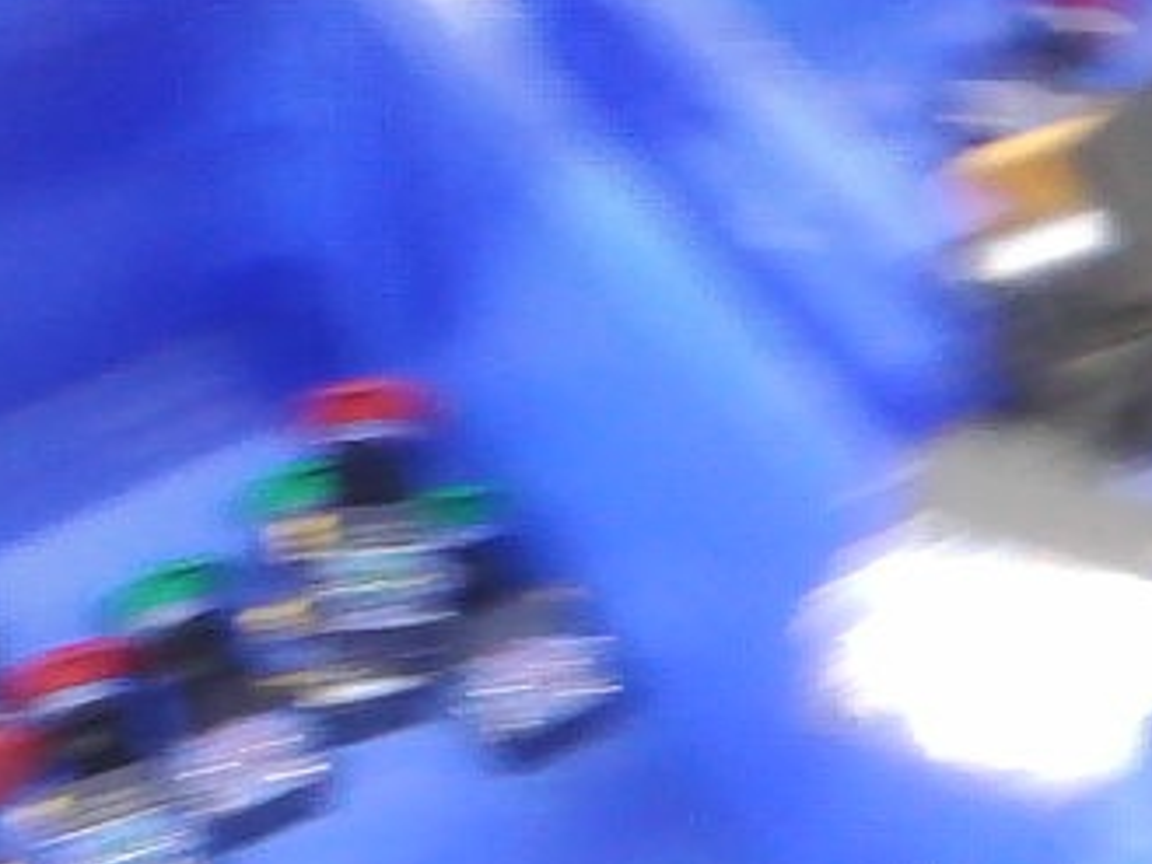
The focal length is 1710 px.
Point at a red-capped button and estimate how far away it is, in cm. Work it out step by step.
Pixel: (344, 404)
Opposite edges: (301, 409), (434, 398)
Size in the image = sqrt((434 - 301)^2 + (409 - 398)^2) = 133 px
True size ≈ 3.7 cm
Depth = focal length * true size / size in the image = 1710 * 3.7 / 133 = 47.6 cm
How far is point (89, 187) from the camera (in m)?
0.479
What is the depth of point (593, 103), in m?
0.446
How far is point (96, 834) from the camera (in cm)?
44.5
